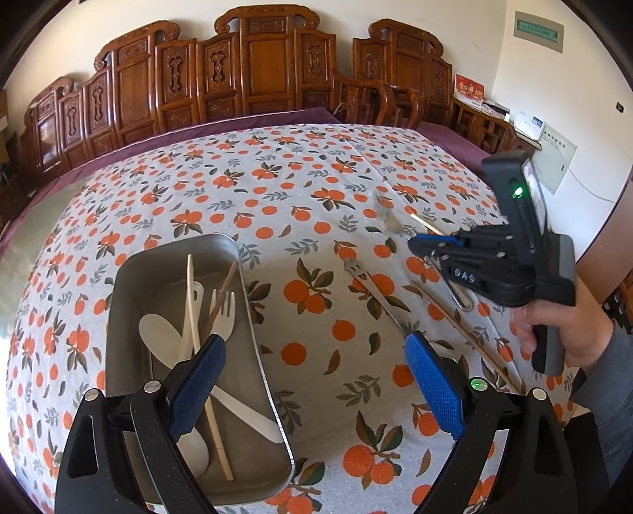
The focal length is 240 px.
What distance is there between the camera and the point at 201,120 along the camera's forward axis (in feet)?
3.111

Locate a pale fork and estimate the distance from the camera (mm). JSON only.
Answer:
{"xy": [223, 312], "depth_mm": 201}

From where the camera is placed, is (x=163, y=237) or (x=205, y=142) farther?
(x=205, y=142)

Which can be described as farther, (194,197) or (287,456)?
(194,197)

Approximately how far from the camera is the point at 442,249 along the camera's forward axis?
209 millimetres

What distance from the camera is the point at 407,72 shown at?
1000mm

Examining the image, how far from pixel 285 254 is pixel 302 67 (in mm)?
1183

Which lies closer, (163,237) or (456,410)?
(456,410)

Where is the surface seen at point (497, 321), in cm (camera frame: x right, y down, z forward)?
(21.2, 6.1, 22.3)

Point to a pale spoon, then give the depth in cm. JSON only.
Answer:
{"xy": [158, 336], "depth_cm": 17.1}

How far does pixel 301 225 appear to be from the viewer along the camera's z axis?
299 millimetres

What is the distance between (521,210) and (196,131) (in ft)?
3.742

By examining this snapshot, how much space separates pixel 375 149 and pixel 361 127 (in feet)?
0.561

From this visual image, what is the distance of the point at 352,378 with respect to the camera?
185 millimetres

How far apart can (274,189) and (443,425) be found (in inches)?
13.83

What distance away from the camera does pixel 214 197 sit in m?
0.332

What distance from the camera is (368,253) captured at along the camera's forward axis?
276mm

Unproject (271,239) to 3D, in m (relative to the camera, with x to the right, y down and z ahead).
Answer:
(-0.052, -0.035, 0.281)

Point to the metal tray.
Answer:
[253, 332]

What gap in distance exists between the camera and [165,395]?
2.64 inches
